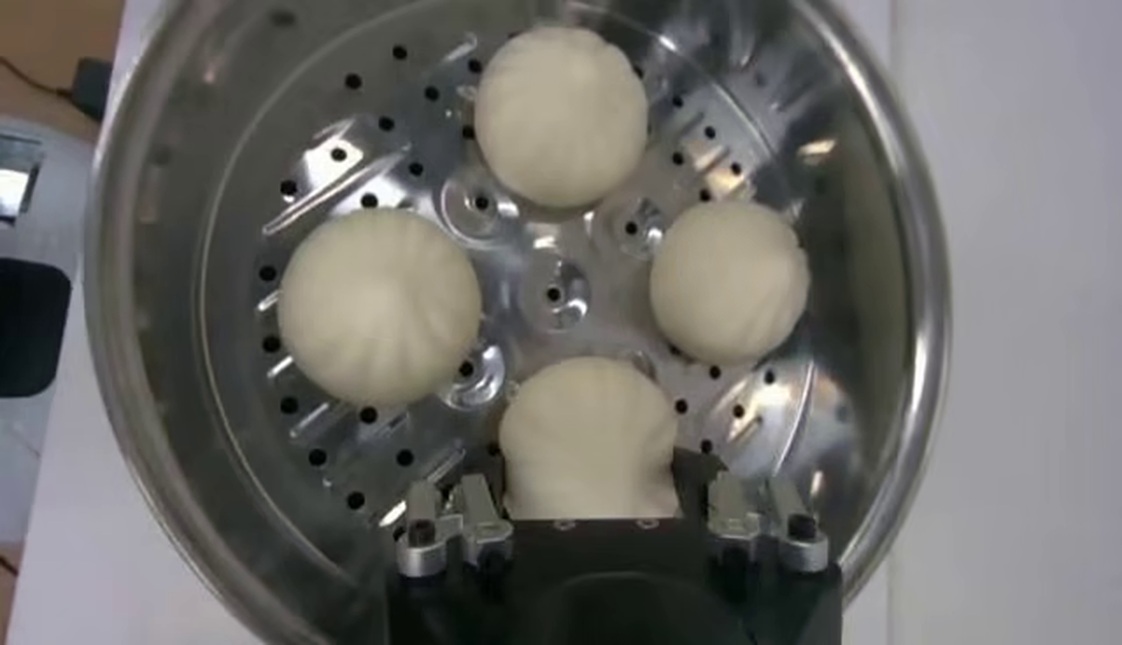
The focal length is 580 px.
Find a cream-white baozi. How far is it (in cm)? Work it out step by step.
Pixel: (379, 305)
Edges: (329, 393), (427, 221)
Size in pixels = sqrt((427 - 329)^2 + (393 - 221)^2) = 198 px
Physical size ≈ 6.7 cm
Distance from the camera = focal length * physical size / size in pixels = 580 * 6.7 / 198 = 19.6 cm
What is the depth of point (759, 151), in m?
0.285
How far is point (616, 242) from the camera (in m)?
0.269
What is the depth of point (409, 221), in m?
0.197
